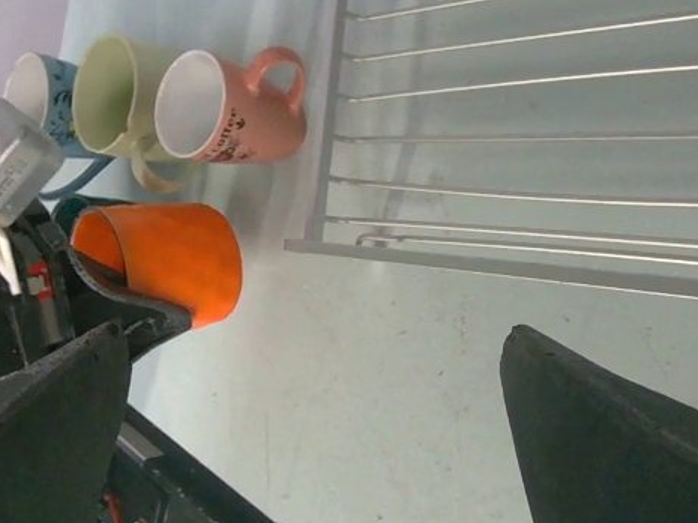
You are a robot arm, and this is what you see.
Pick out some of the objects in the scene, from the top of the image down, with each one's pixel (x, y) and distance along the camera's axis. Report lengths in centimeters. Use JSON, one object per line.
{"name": "light green mug", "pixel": [117, 81], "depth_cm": 50.7}
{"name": "pink mug", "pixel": [210, 108], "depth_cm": 41.8}

